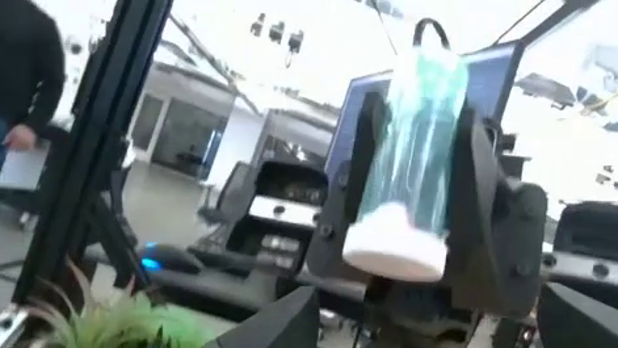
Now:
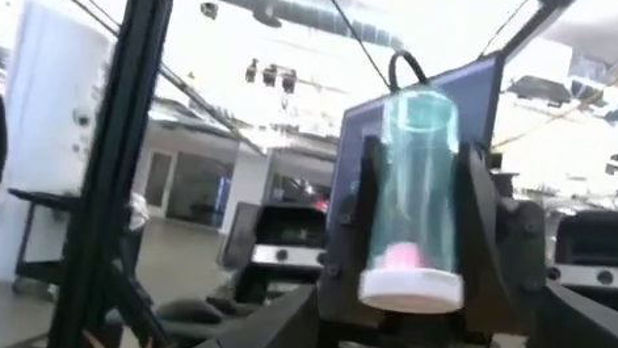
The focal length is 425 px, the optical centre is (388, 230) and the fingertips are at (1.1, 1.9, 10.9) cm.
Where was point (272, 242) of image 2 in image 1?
[273, 195]
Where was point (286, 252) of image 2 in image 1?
[284, 209]
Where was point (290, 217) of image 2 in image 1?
[294, 175]
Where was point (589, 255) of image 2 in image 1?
[587, 247]
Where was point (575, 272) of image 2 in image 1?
[570, 262]
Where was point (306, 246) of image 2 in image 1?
[306, 203]
